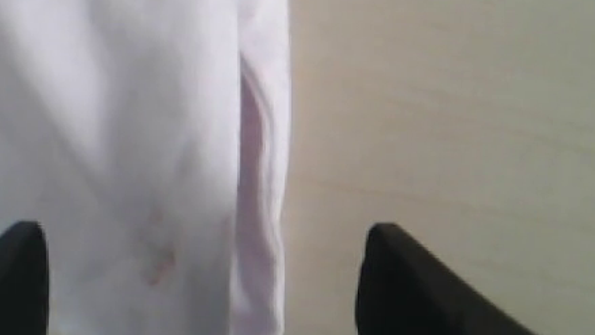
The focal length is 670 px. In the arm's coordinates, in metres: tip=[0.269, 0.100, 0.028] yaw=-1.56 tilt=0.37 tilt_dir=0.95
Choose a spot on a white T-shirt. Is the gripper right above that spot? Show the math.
White T-shirt: pixel (77, 67)
Spot straight below the gripper: (240, 223)
Error right in the image ≈ -0.038 m
Error up in the image ≈ 0.031 m
Image right, in the arm's axes = (cos(yaw), sin(yaw)) = (cos(-1.56), sin(-1.56)) = (0.011, -1.000)
Image up, in the arm's axes = (-sin(yaw), cos(yaw)) = (1.000, 0.011)
Move = error right * image right + error up * image up = -0.038 * (0.011, -1.000) + 0.031 * (1.000, 0.011) = (0.031, 0.038) m
Target = tip + move = (0.269, 0.100) + (0.031, 0.038) = (0.300, 0.138) m
Distance to move = sqrt(0.031^2 + 0.038^2) = 0.049 m
Lined up (within 0.02 m)? 0.049 >= 0.02, so no
